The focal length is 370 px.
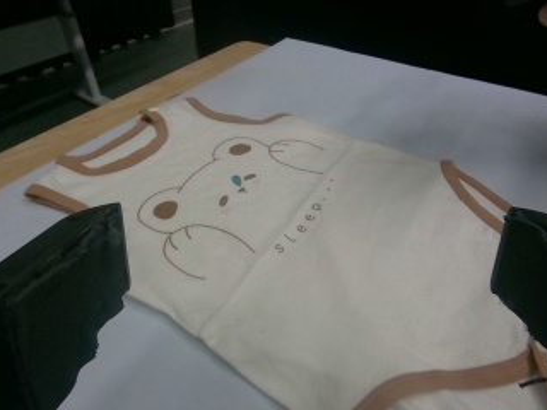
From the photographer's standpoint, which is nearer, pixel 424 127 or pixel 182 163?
pixel 182 163

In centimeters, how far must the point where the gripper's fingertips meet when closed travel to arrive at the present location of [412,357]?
16.0

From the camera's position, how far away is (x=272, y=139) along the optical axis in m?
0.410

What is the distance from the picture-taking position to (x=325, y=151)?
0.393 meters

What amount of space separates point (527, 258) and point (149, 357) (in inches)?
8.47

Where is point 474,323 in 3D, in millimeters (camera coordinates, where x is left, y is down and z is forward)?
(-132, 78, 242)

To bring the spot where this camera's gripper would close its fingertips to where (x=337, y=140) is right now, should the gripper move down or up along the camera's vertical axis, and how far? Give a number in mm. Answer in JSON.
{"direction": "up", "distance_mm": 78}

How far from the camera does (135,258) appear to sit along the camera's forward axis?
11.17 inches

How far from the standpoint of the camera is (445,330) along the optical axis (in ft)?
0.785

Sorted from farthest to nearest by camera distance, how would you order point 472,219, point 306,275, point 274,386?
point 472,219, point 306,275, point 274,386

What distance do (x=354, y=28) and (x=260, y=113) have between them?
45.4cm

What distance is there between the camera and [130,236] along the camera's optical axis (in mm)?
302

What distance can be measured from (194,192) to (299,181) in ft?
0.327

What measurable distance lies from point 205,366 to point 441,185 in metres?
0.265

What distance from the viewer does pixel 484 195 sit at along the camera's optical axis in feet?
1.116

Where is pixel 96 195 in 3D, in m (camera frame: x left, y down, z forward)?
(0.162, -0.009, 0.340)

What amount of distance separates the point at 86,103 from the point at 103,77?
293 millimetres

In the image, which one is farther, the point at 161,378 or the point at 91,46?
the point at 91,46

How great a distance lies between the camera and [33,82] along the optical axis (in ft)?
6.571

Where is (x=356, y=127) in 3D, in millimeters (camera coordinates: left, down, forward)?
(-97, -91, 433)

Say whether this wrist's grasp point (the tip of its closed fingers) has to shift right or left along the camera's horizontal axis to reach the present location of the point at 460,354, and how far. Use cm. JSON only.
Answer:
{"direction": "right", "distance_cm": 10.5}

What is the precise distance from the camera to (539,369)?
8.57 inches

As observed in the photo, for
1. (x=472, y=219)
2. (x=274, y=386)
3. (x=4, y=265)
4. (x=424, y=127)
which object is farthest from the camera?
(x=424, y=127)

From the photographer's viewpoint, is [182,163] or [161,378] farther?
[182,163]

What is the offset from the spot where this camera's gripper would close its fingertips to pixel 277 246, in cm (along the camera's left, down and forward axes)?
(0.7, 2.5, 18.0)

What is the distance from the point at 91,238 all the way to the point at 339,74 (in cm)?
53.0

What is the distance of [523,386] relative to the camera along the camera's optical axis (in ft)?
0.695
